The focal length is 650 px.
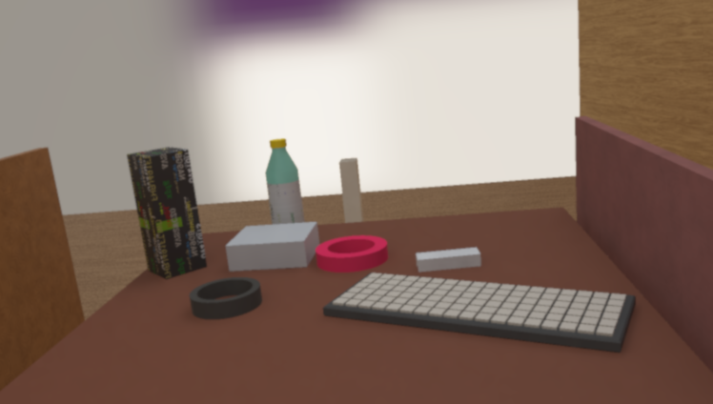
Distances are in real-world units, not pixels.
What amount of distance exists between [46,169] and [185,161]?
1.382 ft

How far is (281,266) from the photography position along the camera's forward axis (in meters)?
1.042

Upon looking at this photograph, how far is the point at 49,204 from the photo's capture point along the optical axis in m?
1.299

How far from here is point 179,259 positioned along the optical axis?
105.8 centimetres

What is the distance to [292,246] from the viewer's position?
103.2cm

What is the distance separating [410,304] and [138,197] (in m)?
0.506

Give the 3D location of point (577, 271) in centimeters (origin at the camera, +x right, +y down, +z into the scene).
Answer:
(30.7, 9.6, 90.1)

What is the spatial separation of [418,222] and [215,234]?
0.398 metres

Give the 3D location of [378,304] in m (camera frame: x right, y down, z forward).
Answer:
(0.028, 0.127, 0.812)

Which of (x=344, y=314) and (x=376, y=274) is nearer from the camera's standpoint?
(x=344, y=314)

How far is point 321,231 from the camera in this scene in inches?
48.83

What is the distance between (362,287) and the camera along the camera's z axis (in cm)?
87.7

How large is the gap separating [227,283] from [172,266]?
15.5cm

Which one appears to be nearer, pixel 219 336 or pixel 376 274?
pixel 219 336

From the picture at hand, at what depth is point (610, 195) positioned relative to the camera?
39.63 inches

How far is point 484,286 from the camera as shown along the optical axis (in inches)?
33.08

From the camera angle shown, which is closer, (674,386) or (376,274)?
(674,386)
